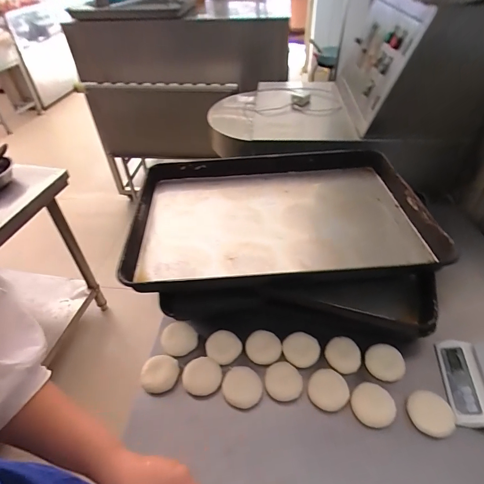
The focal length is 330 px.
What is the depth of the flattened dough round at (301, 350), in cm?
62.6
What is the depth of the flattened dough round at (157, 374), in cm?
60.4
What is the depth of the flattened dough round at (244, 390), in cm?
58.4
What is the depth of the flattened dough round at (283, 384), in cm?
58.7
